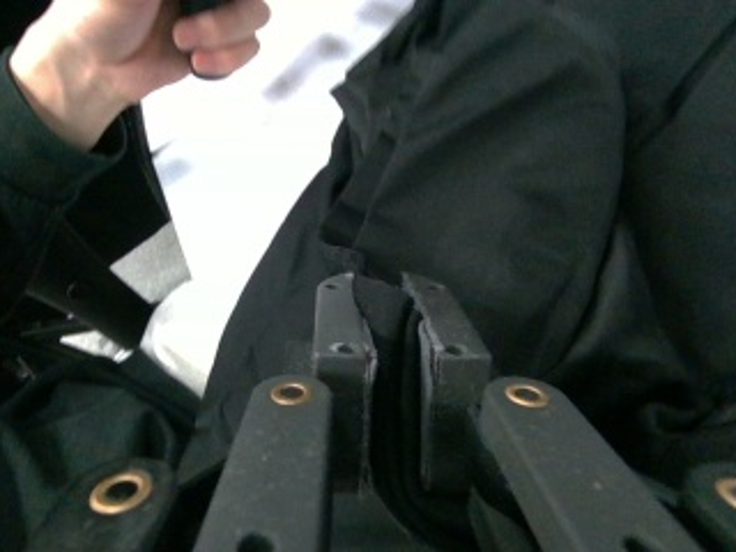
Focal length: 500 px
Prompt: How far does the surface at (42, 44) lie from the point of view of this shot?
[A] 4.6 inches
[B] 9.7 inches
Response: B

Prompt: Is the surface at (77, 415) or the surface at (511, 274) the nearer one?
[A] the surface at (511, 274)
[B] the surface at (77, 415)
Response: A

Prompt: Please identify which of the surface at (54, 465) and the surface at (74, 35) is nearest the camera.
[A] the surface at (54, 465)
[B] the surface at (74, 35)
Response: B

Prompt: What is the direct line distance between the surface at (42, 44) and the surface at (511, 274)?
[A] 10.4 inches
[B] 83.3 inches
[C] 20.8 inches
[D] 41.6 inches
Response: A

